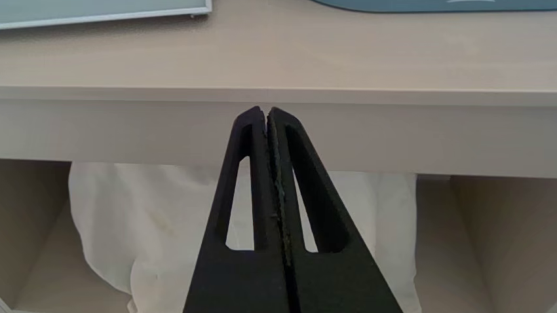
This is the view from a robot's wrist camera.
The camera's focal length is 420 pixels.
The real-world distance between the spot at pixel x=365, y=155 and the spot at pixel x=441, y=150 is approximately 65 mm.
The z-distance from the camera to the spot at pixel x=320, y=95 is 343 mm.
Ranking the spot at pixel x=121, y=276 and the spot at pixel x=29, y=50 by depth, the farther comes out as the spot at pixel x=121, y=276.
